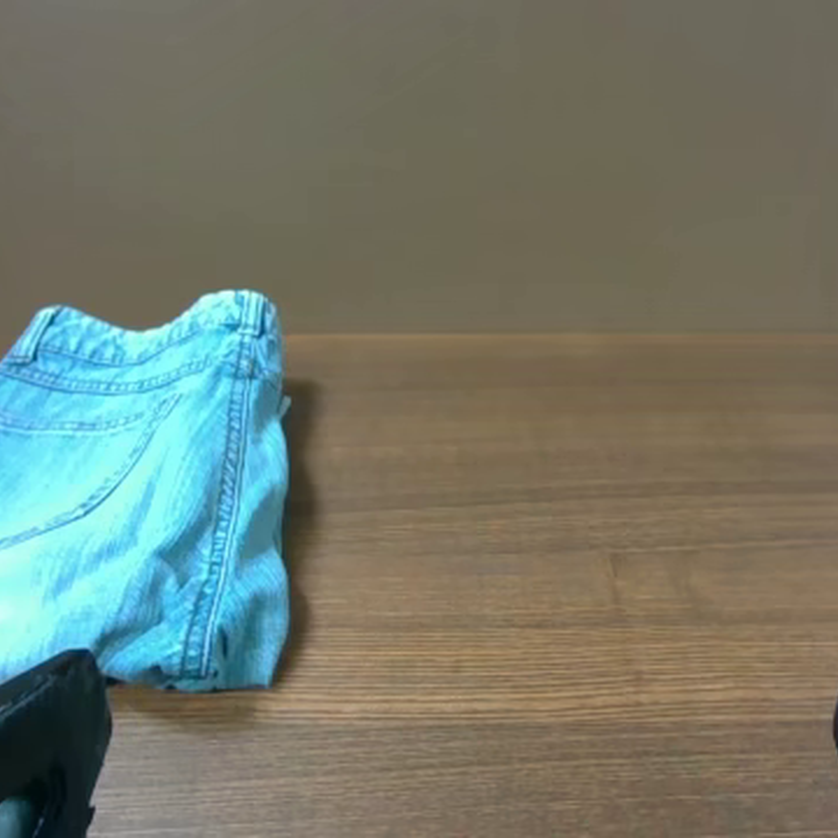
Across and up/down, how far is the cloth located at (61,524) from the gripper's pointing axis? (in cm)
left by 19.0 centimetres / down by 12.1 centimetres

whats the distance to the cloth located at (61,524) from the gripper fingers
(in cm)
about 31.2 centimetres

